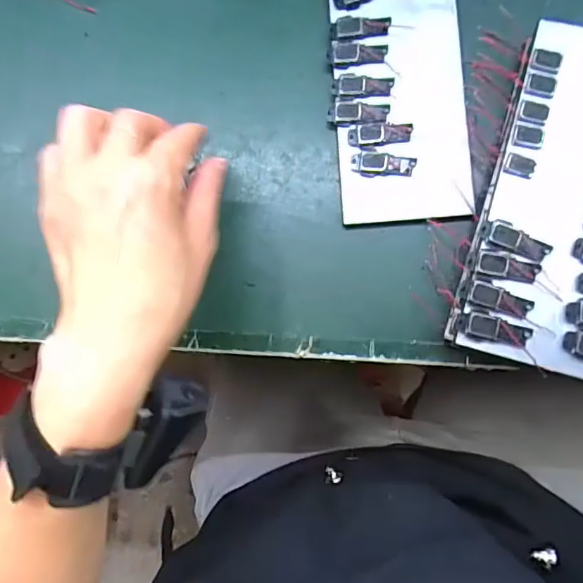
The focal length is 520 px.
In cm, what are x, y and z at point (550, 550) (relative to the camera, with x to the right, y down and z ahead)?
(13.6, 13.6, 27.2)

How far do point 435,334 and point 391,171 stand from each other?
105mm

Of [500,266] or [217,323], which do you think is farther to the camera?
[217,323]

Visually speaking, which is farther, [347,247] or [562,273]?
[347,247]

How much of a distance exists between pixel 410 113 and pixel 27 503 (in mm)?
303

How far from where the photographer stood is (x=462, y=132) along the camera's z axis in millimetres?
323

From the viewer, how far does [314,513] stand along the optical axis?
0.334 m

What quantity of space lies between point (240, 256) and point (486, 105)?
181 mm

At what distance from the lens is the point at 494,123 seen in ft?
1.045

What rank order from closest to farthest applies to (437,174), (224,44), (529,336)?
(529,336) → (437,174) → (224,44)

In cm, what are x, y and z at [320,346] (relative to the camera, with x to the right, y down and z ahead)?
(1.8, 3.5, 32.4)

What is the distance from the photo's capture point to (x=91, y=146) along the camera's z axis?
251mm

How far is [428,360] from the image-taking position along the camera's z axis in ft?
1.041

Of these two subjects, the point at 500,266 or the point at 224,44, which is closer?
the point at 500,266

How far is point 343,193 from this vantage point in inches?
12.95

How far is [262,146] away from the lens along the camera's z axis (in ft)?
1.127

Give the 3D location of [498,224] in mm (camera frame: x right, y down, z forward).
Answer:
(118, -38, 294)

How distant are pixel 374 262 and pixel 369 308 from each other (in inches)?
1.12

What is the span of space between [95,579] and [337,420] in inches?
9.60

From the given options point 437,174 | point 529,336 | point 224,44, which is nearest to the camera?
point 529,336

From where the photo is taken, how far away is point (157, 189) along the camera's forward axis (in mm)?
237

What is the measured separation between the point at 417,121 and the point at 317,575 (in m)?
0.268

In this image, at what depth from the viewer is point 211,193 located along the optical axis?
0.285 meters
